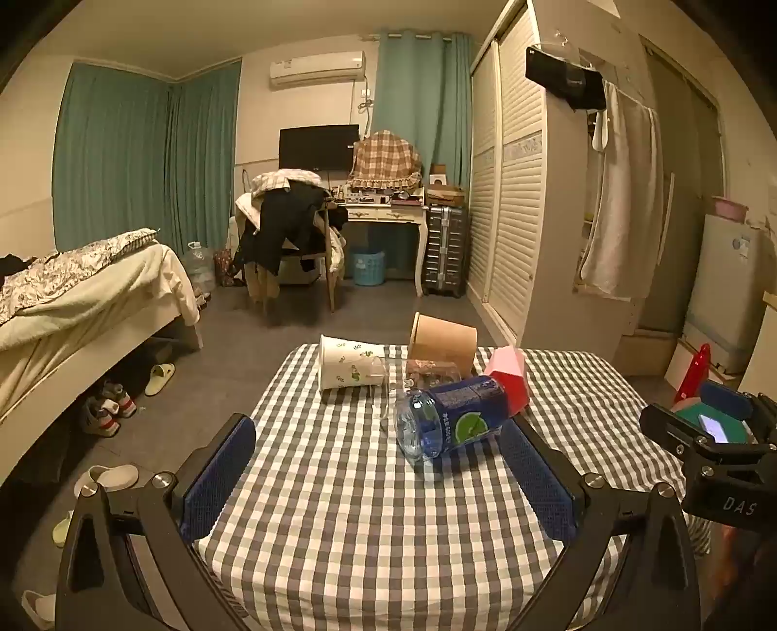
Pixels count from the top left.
1. Hey, quick question: would the white leaf-print cup located at x=347, y=368 be narrow enough for the gripper if the fingers open to 0.1 meters? (yes/no)
yes
2. As the camera sees it, how much left or right, up or down, and forward or back does the brown cup located at x=443, y=342 need to travel to get to the white leaf-print cup located at x=347, y=368? Give it in m. Roughly is fine.
0.12 meters to the left / 0.03 meters down / 0.02 meters back
